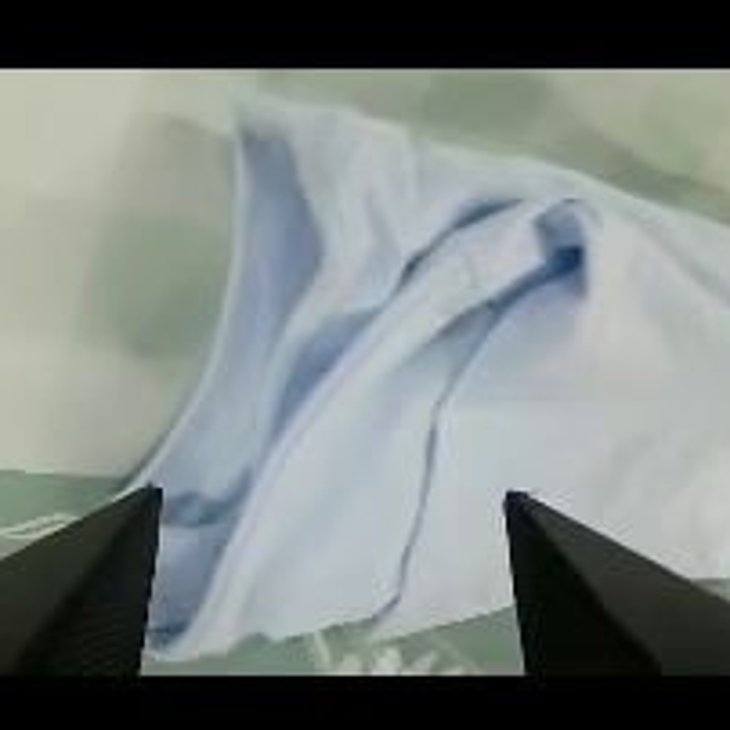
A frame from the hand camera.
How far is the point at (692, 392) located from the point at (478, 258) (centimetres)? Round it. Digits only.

15

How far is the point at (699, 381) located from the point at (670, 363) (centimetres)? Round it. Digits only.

2

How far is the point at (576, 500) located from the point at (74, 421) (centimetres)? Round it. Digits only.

22

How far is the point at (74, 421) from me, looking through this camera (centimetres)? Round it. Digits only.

25

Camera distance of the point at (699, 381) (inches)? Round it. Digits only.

15

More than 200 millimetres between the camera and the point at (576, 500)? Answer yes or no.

Yes.

